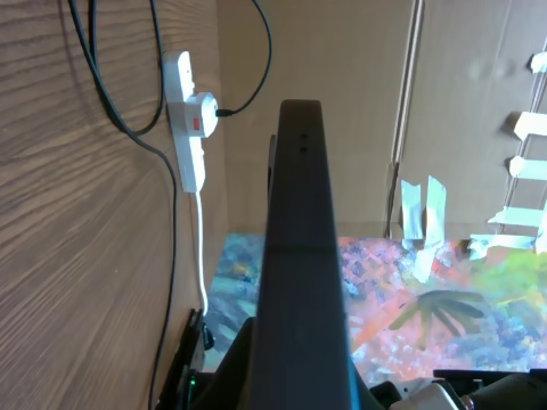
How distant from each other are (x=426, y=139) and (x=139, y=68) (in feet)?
2.42

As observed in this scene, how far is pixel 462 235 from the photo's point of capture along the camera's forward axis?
3.378 ft

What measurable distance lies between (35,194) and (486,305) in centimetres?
123.2

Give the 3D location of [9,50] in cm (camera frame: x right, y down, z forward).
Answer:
(-15.4, -9.0, 21.5)

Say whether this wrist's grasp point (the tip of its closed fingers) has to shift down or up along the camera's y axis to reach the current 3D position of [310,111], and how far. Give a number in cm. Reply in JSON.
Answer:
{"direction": "up", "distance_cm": 6.6}

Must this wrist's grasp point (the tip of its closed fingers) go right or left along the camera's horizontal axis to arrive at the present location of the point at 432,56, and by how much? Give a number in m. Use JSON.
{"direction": "right", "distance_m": 0.361}

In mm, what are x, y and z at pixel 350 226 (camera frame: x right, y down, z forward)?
(214, 58, 1029)

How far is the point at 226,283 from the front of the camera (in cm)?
112.0

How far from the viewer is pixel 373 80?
2.819ft

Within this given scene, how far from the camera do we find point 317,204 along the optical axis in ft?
0.29

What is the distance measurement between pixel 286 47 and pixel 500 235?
0.77 m

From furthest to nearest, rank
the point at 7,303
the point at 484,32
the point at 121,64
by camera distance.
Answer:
the point at 484,32
the point at 121,64
the point at 7,303

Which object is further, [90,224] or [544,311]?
[544,311]

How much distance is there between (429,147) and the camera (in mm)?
925

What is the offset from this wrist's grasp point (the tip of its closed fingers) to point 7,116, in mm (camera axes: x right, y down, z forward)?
(-154, -85, 119)

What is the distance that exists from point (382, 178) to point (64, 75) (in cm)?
82.3

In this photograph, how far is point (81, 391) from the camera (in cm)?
29.8

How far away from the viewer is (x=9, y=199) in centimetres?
21.7

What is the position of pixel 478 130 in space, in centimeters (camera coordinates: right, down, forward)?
(50.1, -18.3, 90.2)

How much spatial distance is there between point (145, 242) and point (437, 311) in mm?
1002

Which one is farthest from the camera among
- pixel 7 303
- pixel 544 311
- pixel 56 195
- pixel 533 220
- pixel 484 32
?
pixel 544 311

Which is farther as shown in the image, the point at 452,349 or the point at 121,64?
the point at 452,349

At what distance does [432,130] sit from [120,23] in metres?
0.77

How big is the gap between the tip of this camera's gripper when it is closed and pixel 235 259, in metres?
1.01

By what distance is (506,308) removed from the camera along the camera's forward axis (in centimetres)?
112.0

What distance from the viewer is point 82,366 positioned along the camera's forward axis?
0.980ft

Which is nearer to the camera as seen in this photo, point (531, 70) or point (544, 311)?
point (531, 70)
